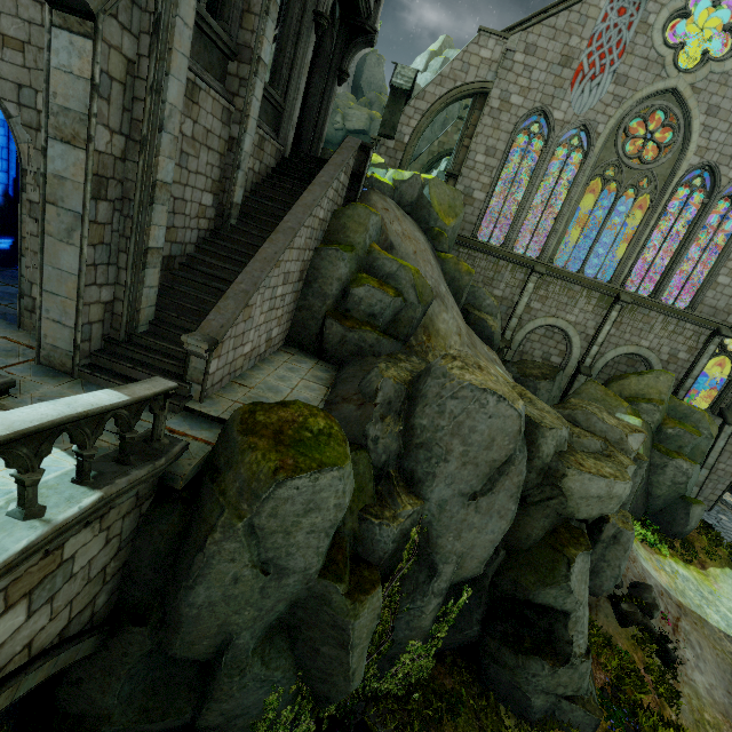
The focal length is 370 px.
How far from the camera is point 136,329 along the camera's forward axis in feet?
25.8

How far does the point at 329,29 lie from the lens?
46.1 feet

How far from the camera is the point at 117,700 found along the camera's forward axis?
5871 millimetres

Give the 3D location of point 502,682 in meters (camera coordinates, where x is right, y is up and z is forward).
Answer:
(3.55, -8.22, 9.52)

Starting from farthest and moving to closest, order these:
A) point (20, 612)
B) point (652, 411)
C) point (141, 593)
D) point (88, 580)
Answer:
point (652, 411) > point (141, 593) > point (88, 580) > point (20, 612)

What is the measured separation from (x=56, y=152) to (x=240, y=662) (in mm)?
9121

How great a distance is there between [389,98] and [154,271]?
17401 mm

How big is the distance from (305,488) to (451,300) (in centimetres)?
1183

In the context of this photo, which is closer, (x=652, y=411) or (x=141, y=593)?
(x=141, y=593)

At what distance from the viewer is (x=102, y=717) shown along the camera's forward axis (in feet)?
19.1

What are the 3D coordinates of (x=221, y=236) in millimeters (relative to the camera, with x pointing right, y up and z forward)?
(-3993, 3583, 10102)

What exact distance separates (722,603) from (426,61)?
47.9m

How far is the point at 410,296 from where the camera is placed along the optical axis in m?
13.2

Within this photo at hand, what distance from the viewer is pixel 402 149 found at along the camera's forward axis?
19891 mm

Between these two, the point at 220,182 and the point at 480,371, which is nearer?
the point at 480,371

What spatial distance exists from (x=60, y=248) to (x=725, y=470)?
3333 cm

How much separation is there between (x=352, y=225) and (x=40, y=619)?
11931 millimetres

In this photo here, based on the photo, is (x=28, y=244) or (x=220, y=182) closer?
(x=28, y=244)

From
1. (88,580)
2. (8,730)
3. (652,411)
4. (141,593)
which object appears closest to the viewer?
(88,580)

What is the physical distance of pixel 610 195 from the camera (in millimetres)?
34719

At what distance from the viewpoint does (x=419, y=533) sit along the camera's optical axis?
26.2 ft

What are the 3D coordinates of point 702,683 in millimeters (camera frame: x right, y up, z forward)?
(11281, -10630, 12258)

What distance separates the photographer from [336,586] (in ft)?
21.7
